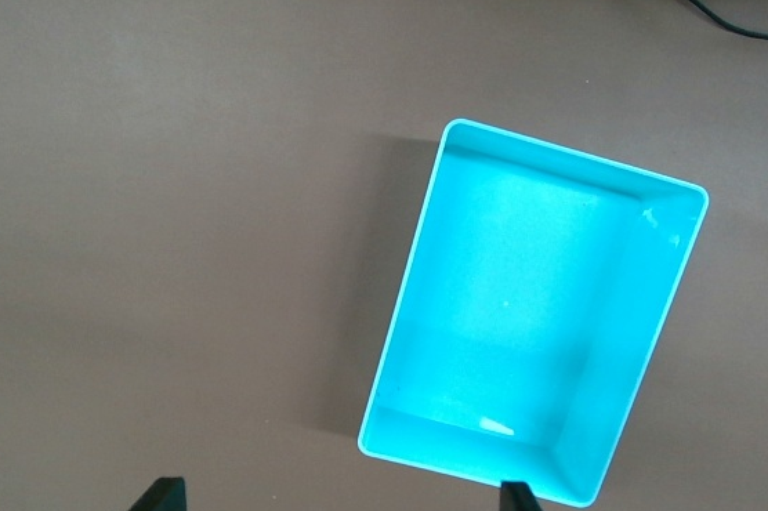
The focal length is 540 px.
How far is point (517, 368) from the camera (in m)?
0.596
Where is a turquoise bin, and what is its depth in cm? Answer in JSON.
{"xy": [550, 252], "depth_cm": 57.2}
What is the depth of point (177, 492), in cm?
14.6
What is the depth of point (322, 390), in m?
0.607
